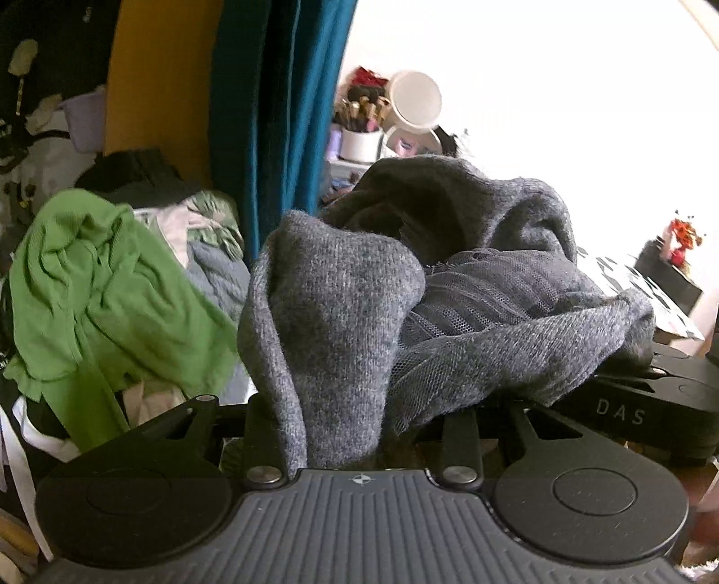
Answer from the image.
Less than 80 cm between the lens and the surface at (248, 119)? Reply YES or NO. YES
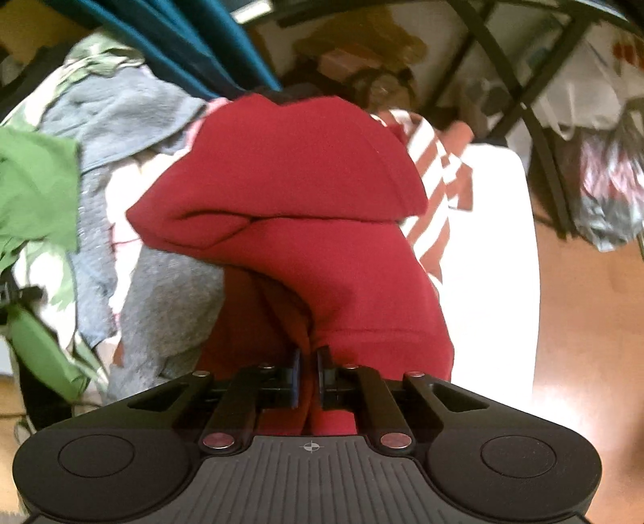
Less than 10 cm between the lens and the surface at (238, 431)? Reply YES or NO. YES
